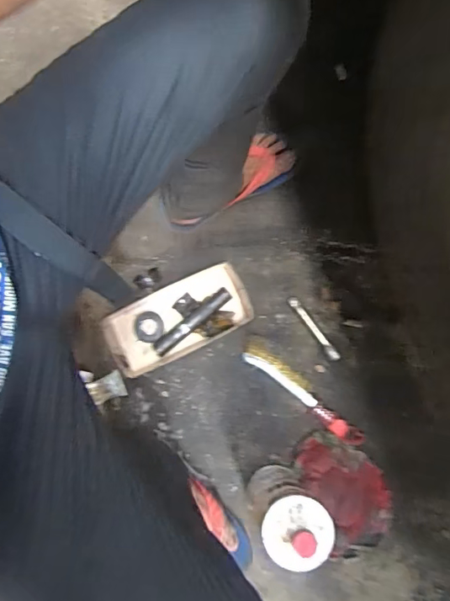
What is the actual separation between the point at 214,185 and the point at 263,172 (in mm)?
167

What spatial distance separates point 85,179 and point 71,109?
6.1cm

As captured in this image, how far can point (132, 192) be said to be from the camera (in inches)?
17.42

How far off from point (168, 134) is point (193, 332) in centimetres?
45.4

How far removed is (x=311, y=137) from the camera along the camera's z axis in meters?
0.870

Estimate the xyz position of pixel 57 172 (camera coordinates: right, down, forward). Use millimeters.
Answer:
(-148, -113, 412)

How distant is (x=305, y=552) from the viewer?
598 millimetres

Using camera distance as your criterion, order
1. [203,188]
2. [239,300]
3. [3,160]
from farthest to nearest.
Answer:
[239,300] > [203,188] > [3,160]

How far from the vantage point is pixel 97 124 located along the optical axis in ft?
1.296

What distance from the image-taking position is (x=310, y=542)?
0.599m

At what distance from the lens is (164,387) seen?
32.12 inches

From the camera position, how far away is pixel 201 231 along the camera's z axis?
83.7 cm

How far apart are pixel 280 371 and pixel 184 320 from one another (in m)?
0.177

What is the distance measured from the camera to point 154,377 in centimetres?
81.5

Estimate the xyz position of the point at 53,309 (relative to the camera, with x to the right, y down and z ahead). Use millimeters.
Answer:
(-163, 8, 451)

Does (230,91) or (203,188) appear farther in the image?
(203,188)

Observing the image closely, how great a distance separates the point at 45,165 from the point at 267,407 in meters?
0.556

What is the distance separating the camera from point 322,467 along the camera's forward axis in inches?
31.79

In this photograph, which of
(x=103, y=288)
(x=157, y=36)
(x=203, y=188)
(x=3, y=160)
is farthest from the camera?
(x=203, y=188)

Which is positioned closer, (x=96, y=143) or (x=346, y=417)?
(x=96, y=143)

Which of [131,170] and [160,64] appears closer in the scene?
[160,64]

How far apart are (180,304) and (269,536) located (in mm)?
365

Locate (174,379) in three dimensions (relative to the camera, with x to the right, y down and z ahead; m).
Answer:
(-0.085, 0.130, 0.817)
